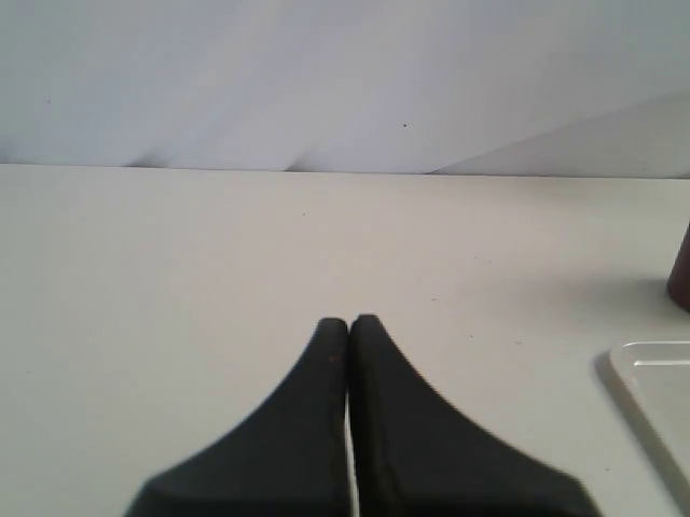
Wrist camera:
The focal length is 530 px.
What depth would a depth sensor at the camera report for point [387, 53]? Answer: 59.2 centimetres
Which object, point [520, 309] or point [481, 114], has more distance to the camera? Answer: point [481, 114]
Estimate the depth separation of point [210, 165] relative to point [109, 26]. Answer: 9.7 centimetres
